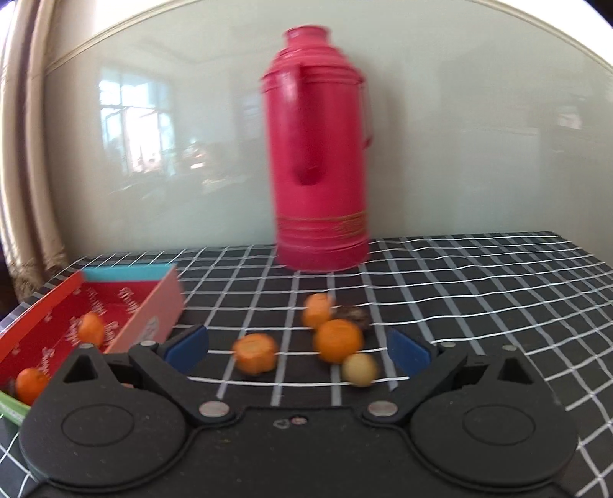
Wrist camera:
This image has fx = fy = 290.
Q1. To centre the red box located at (x=145, y=308) in the photo, should the camera be panned left or right?
[A] right
[B] left
A1. [B]

Q2. If a waterline drawn on the image rose steadily from its bottom edge, which of the round orange located at (x=318, y=305) or the red flask located at (x=311, y=89) would it reach last?
[A] the round orange
[B] the red flask
A2. [B]

